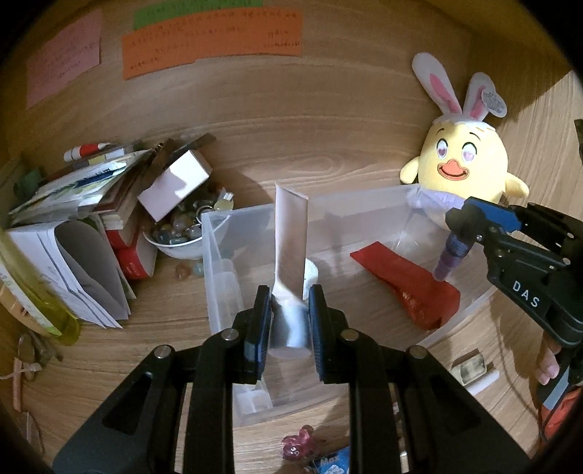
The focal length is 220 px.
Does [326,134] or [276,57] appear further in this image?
[326,134]

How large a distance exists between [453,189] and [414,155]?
0.405ft

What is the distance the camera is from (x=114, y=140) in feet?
0.623

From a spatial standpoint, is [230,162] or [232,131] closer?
[232,131]

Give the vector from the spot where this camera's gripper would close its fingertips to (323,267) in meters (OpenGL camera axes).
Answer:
(0.036, 0.000, -0.111)

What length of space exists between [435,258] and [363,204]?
0.124 m

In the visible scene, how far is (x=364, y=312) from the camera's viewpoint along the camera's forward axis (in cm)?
20.0

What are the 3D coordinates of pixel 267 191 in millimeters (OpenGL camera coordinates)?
(-32, 62, -305)

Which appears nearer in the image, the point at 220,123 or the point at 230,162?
the point at 220,123

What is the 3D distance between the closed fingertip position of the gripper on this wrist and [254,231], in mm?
93

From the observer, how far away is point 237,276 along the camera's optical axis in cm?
22.6

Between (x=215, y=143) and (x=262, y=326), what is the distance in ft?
0.757

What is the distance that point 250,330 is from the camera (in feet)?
0.263

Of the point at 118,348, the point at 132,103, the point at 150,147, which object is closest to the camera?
the point at 118,348

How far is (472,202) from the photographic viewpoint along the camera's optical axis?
136 millimetres

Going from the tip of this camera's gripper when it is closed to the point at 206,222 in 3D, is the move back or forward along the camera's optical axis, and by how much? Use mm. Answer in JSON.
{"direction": "forward", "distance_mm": 44}

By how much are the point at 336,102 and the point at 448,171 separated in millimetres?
176

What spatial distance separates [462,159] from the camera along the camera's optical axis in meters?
0.219

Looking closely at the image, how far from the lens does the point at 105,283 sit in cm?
15.2

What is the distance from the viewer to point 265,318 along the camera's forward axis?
90 mm

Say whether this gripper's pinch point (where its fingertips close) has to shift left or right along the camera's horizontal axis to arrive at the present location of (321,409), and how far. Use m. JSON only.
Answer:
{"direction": "right", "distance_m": 0.024}

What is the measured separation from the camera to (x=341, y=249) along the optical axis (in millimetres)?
260

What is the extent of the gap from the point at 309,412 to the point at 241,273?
0.504ft

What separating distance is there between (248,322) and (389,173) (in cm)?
34.6

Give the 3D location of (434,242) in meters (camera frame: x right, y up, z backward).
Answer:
(0.182, -0.009, -0.241)

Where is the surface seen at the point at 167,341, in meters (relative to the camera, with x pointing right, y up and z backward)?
(-0.116, -0.099, -0.170)

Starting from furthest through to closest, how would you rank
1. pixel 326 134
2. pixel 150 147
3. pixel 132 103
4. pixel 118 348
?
pixel 326 134 > pixel 150 147 > pixel 132 103 > pixel 118 348
